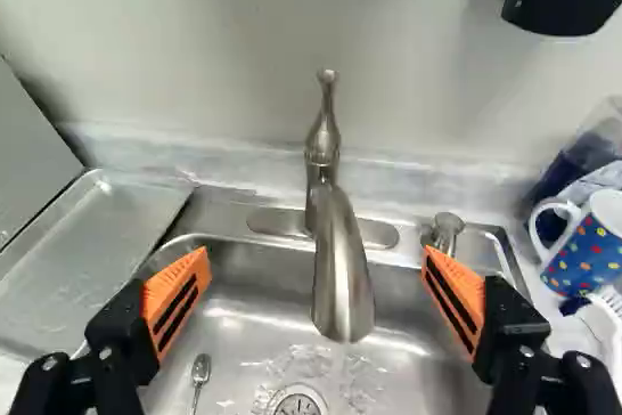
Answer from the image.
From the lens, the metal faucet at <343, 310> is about 19.7 centimeters away.
